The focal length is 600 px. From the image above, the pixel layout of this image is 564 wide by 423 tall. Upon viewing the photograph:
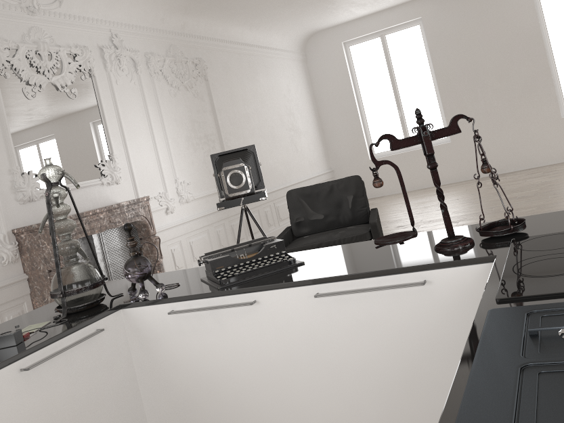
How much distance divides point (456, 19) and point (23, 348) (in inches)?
452

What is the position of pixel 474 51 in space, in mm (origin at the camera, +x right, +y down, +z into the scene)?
(3808, -3167, 11740)

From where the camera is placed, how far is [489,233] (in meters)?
2.03

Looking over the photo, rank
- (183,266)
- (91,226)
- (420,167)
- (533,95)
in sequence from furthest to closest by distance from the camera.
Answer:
1. (420,167)
2. (533,95)
3. (183,266)
4. (91,226)

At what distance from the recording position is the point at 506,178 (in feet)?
36.3

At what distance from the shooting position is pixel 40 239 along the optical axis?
541cm

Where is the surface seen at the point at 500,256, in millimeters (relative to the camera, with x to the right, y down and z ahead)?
(632, 129, 1783)

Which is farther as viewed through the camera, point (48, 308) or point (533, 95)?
point (533, 95)

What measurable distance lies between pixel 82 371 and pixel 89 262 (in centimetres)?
448

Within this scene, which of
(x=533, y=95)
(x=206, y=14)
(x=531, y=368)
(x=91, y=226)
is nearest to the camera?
(x=531, y=368)

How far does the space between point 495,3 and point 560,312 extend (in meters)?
11.6

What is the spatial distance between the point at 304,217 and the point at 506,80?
7330 millimetres

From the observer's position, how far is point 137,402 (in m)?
2.45

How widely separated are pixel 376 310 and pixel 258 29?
9.55 m

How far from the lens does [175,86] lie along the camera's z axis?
827cm

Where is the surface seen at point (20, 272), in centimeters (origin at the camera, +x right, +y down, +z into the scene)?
(-242, 56, 553)

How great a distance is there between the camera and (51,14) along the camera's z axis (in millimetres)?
6325

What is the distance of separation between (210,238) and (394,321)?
6.64 m

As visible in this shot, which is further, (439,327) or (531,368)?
(439,327)

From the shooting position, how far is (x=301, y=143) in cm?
1210

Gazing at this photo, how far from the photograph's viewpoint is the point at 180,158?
321 inches

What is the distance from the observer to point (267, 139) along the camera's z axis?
10.7 meters

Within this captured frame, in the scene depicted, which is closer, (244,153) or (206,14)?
(244,153)
